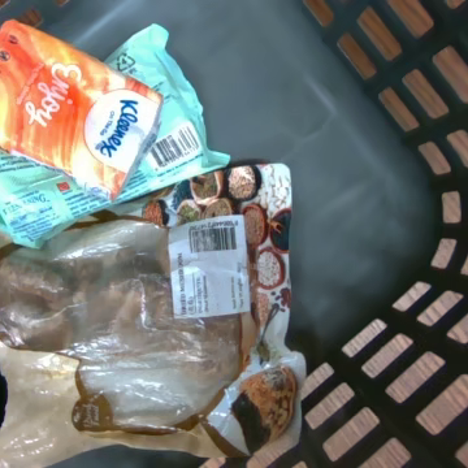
closest to fingertips? the green packet at (34, 196) / the white label at (208, 246)
Answer:
the white label
